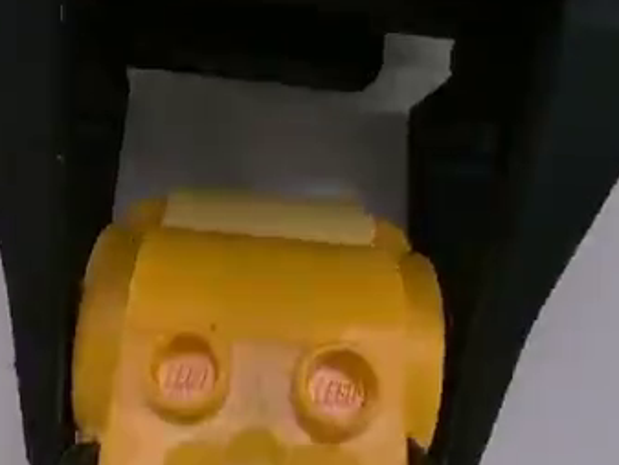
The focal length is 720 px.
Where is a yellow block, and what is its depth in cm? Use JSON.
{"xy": [261, 355], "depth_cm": 7.9}
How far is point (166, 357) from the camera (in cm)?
7.9
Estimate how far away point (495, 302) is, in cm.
10.1
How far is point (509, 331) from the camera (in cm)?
10.3
